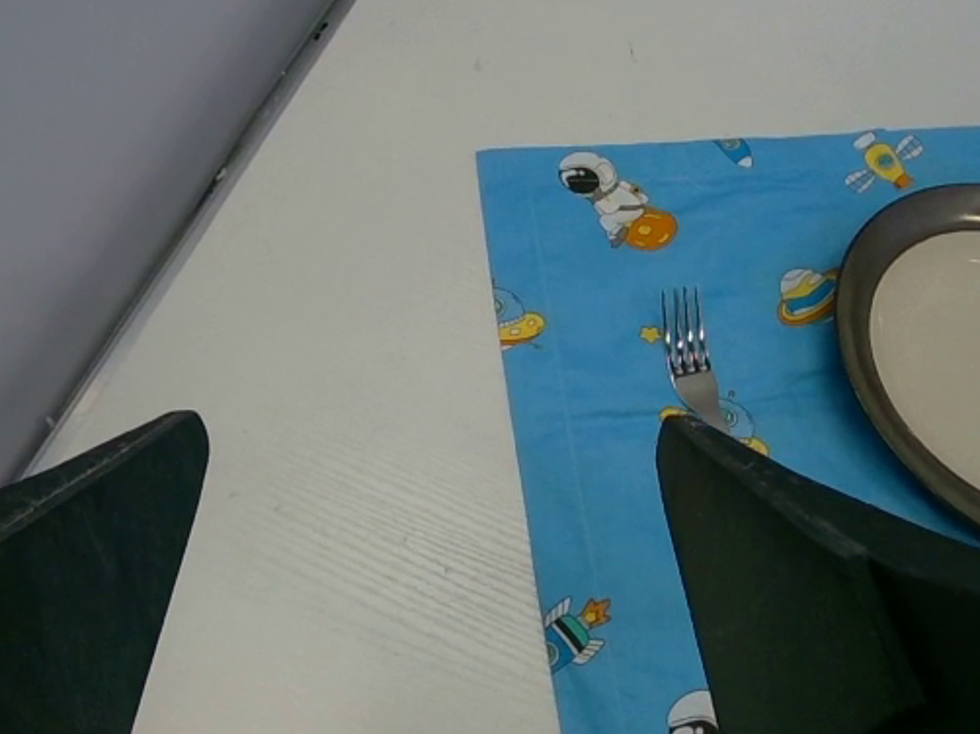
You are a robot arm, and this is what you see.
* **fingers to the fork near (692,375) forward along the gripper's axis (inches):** 6.5
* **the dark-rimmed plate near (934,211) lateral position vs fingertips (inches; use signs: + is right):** +11.1
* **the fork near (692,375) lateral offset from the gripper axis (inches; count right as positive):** +5.1
